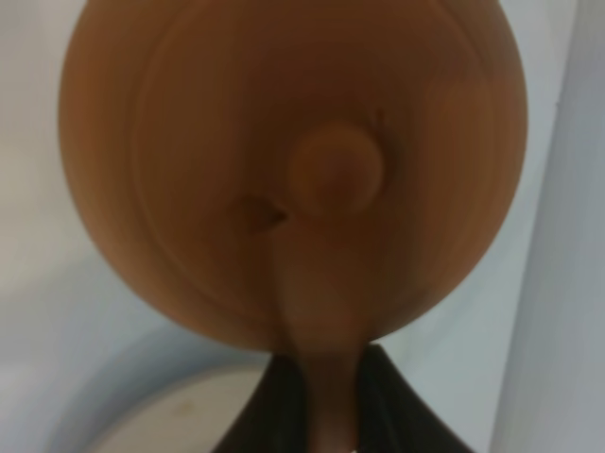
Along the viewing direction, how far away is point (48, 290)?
Looking through the camera, point (48, 290) is about 0.156 metres away.
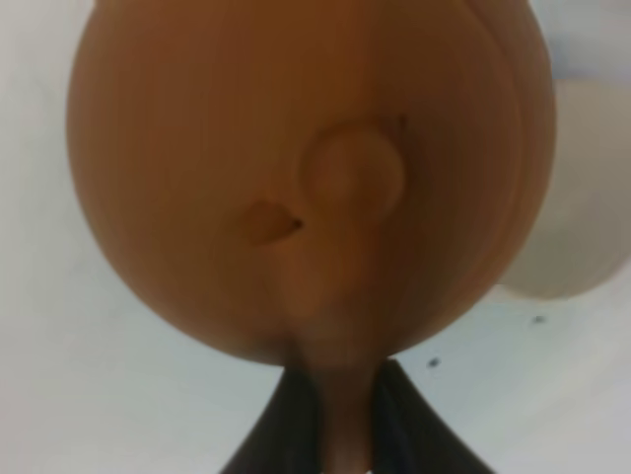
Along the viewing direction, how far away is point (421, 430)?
Looking through the camera, point (421, 430) is about 0.088 metres away.
